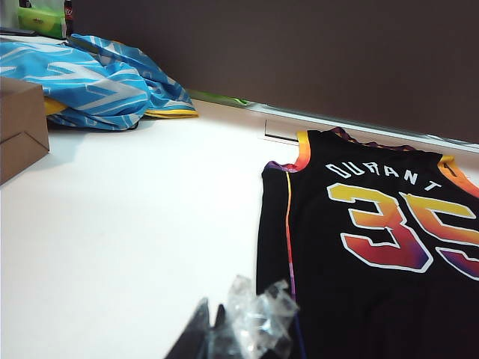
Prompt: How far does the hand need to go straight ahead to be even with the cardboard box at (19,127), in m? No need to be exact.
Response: 0.31 m

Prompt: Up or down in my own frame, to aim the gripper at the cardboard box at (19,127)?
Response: Down

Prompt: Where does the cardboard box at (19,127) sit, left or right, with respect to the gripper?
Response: Left

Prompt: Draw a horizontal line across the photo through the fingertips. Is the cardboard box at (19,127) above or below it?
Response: Above

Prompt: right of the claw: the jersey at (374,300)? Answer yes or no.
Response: Yes

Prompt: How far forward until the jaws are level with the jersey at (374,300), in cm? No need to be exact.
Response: 16 cm

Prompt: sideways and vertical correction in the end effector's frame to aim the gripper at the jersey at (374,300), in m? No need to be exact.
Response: Right: 0.13 m; down: 0.17 m

